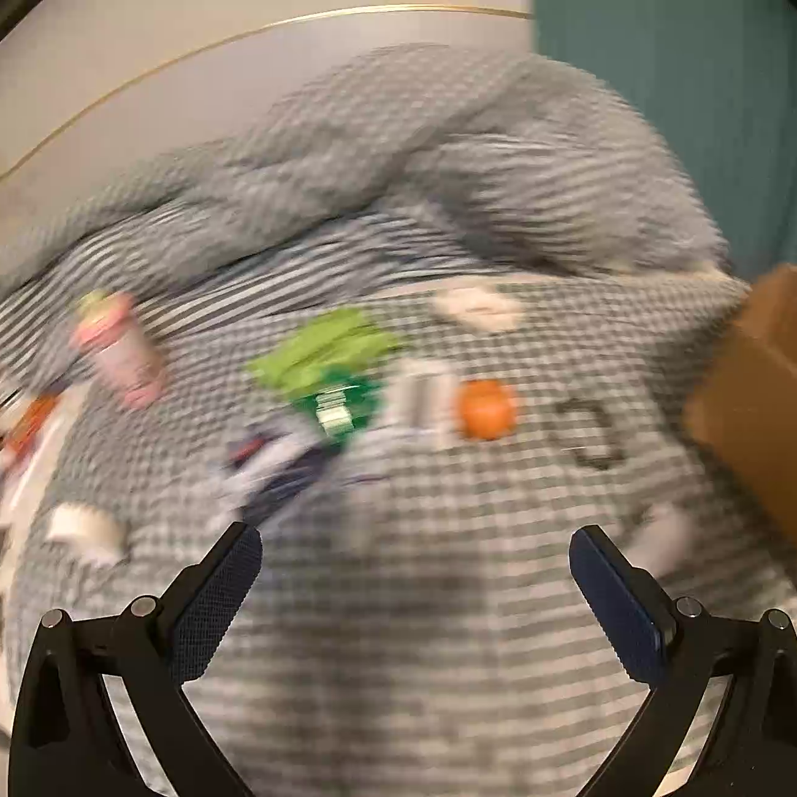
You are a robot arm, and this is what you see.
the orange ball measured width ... 5.5 centimeters
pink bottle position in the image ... column 120, row 360
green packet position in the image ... column 325, row 355
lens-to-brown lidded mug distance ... not in frame
